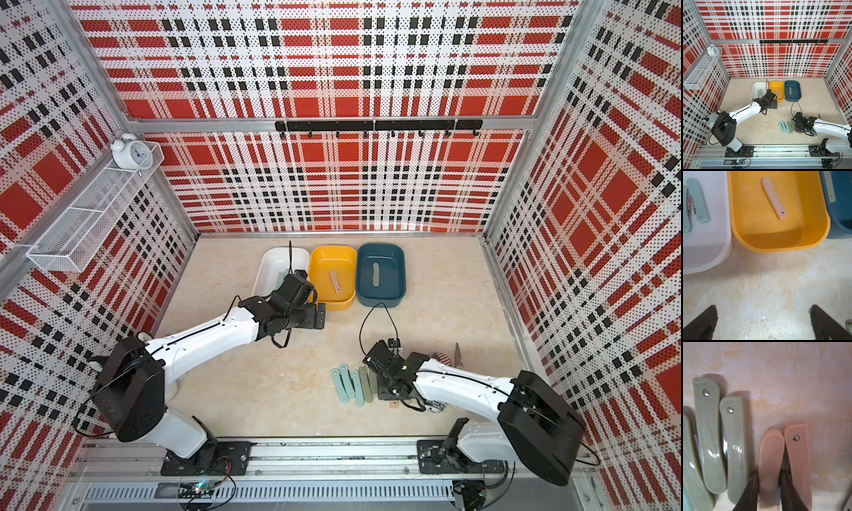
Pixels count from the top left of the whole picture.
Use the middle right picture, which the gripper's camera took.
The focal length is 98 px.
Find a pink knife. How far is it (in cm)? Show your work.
Position in the image: (773, 198)
Endpoints: (763, 178), (783, 218)
Apparent size = sqrt((783 - 763)^2 + (218 - 178)^2) = 45 px
True size: about 10.1 cm
Depth = focal length * true size / apparent size = 98 * 10.1 / 45 = 22.0 cm
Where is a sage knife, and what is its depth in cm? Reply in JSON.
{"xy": [831, 188], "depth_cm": 24.0}
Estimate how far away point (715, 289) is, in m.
0.19
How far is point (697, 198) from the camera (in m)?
0.20
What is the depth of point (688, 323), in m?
0.18
